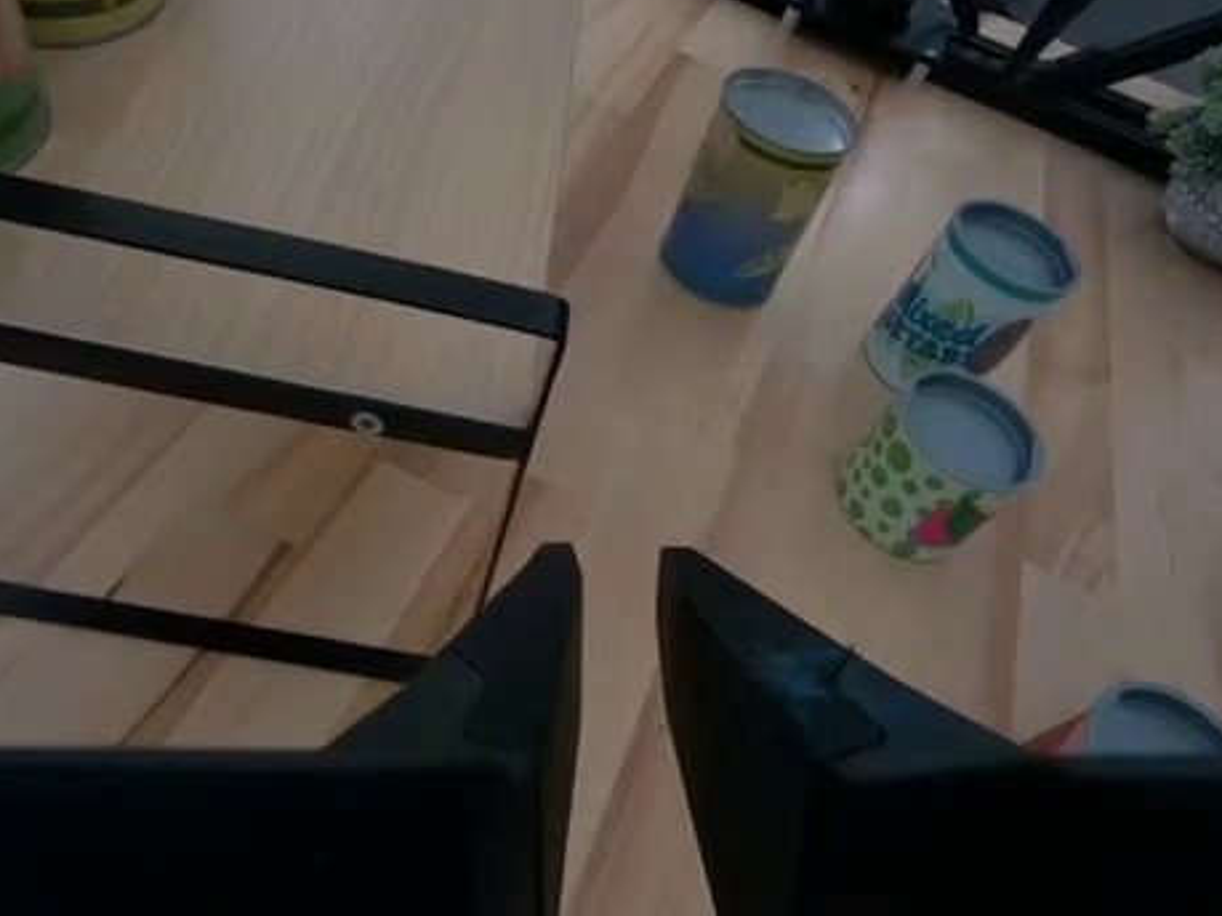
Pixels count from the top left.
Prompt: how long the short can at pixel <949, 459> is (inches)?
Response: 3.3 inches

Prompt: Can the hand, opened 1 inch, get around the silver-topped can at pixel <994, 275>? (yes/no)
Response: no

Prompt: Hey, how wide's the short can at pixel <949, 459> (inches)?
Response: 2.3 inches

